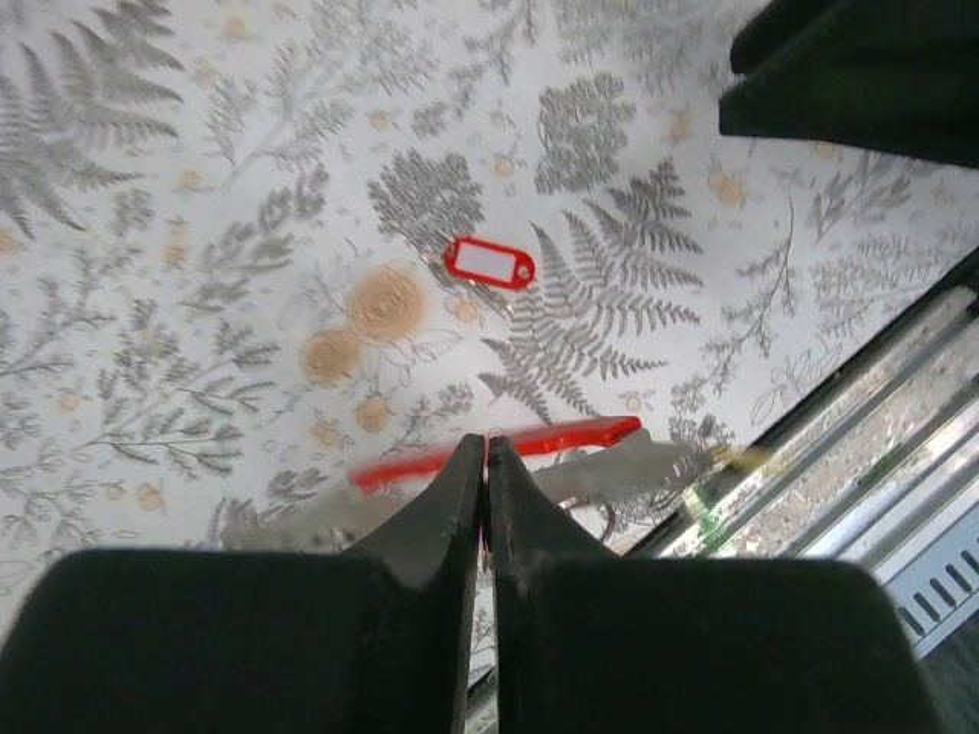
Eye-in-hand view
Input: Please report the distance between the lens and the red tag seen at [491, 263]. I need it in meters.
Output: 0.314 meters
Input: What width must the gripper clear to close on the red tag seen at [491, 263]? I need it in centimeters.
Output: 2.2 centimeters
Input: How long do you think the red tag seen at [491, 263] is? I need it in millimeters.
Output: 47 millimeters
